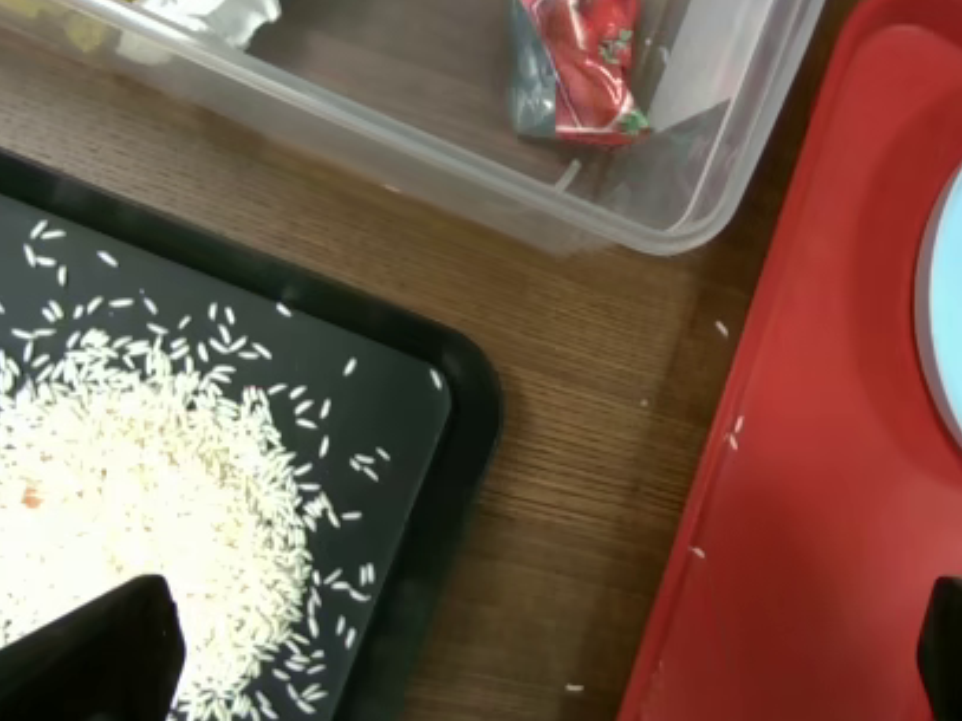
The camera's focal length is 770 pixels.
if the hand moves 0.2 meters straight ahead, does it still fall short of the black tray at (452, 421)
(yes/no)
No.

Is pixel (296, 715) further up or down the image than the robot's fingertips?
Down.

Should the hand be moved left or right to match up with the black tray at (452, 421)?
left

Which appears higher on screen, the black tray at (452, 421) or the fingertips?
The black tray at (452, 421).

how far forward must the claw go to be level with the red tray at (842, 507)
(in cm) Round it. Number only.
17

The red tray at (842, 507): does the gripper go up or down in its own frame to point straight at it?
down

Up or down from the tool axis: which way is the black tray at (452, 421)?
down

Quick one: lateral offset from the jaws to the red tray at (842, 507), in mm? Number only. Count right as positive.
114

